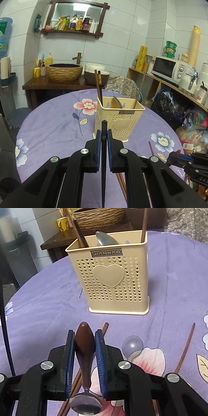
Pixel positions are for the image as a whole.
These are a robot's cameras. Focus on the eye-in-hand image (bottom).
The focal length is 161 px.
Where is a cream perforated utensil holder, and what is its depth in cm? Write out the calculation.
Pixel: (117, 279)
Edges: (76, 274), (147, 272)
Apparent size = sqrt((147 - 76)^2 + (274 - 272)^2) = 71 px
True size ≈ 13.0 cm
Distance = focal length * true size / apparent size = 161 * 13.0 / 71 = 29.5 cm
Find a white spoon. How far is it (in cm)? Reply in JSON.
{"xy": [132, 345], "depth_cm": 24.4}
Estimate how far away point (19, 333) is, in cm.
36.2
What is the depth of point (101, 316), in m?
0.344
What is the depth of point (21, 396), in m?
0.053
